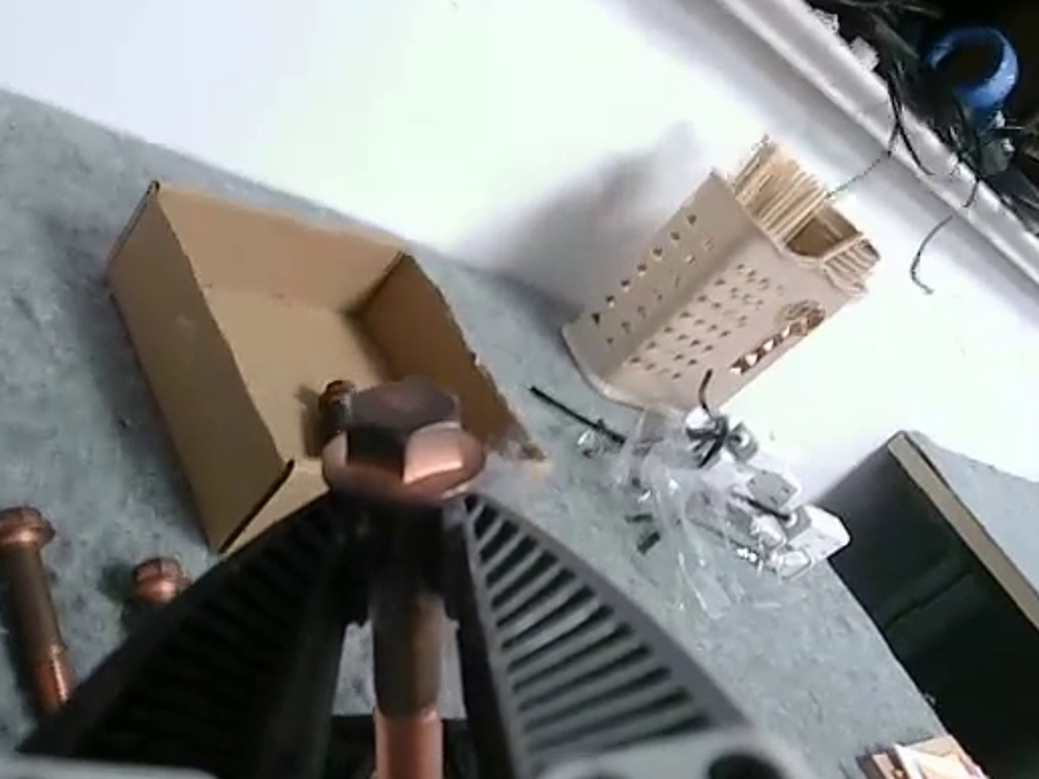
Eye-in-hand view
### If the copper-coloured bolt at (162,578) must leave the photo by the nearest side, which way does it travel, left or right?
left

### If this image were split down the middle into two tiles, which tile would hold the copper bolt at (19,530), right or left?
left

